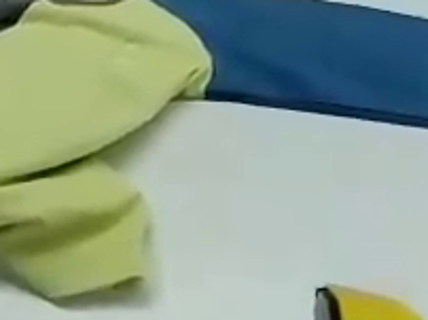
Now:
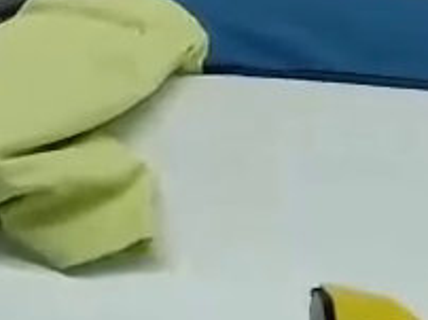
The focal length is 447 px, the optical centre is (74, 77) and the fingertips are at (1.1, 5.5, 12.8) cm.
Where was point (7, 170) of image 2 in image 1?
out of view
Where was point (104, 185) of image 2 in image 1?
[97, 216]
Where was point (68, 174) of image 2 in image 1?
[60, 205]
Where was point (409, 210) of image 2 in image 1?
[410, 254]
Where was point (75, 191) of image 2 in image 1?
[65, 222]
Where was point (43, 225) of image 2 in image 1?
[34, 253]
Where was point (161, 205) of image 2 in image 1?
[154, 239]
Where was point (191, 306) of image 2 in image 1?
out of view
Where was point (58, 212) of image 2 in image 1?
[48, 242]
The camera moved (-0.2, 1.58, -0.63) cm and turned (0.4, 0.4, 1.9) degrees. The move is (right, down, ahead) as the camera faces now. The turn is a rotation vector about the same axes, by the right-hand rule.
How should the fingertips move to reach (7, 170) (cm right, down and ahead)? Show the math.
Same point in image 1: out of view, so can't triangulate
Estimated depth ≈ 21.5 cm
Right of the camera = (x - centre x) · depth / focal length = (7 - 74) · 21.5 / 447 = -3.2 cm
Down from the camera = (y - centre y) · depth / focal length = (170 - 77) · 21.5 / 447 = 4.5 cm
Offset = (right, down, depth) - fingertips = (-3.2, 4.5, 21.5) - (1.1, 5.5, 12.8) = (-4.3, -1.0, 8.7) cm
Between the fingers? no
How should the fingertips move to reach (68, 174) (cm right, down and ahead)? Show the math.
Same point in image 1: (60, 205)
Lens distortion: small
With the camera's turn undone = (60, 205) rotated by (-0.4, -0.4, -1.9) degrees = (61, 209)
Parallax in y = 209 - 174 = 35 px
Pixels from centre = 209 - 77 = 132 px
Depth = (focal length · move down - pixels from centre · move ahead) / parallax = (447 · 1.58 - 132 · (-0.63)) / 35 = (706.26 - (-83.16)) / 35 = 789.42 / 35 = 22.6 cm
Right of the camera = (x - centre x) · depth / focal length = (68 - 74) · 22.6 / 447 = -0.3 cm
Down from the camera = (y - centre y) · depth / focal length = (174 - 77) · 22.6 / 447 = 4.9 cm
Offset = (right, down, depth) - fingertips = (-0.3, 4.9, 22.6) - (1.1, 5.5, 12.8) = (-1.4, -0.6, 9.8) cm
Between the fingers? no
